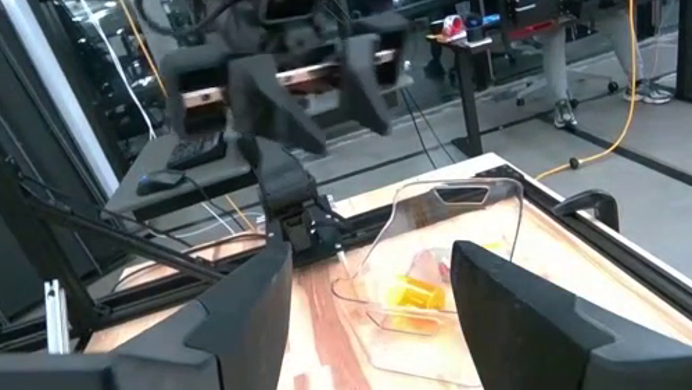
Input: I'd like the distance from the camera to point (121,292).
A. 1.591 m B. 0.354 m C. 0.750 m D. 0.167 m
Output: C
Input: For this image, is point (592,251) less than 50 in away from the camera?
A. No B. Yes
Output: B
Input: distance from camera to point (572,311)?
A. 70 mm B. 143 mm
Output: A
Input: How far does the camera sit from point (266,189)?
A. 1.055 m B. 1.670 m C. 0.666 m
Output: C
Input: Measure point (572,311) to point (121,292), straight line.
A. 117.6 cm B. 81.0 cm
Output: B
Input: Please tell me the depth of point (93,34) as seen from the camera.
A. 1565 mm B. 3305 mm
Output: B
